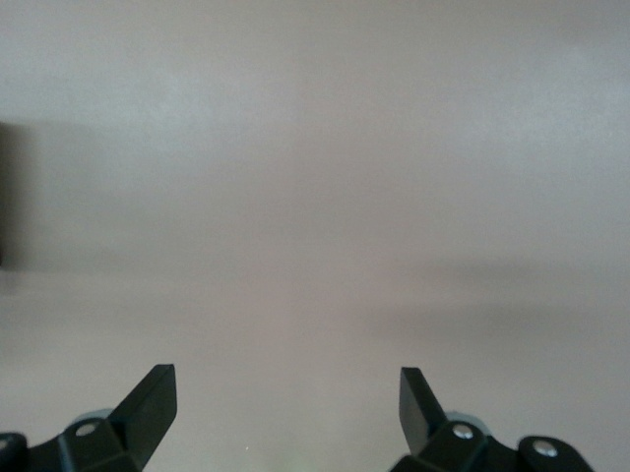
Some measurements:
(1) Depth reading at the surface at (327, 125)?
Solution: 51.4cm
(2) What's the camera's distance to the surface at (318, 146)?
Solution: 51.9cm
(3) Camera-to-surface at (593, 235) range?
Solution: 52.9cm
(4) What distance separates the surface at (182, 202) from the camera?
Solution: 54.0cm
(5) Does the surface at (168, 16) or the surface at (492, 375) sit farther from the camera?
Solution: the surface at (492, 375)
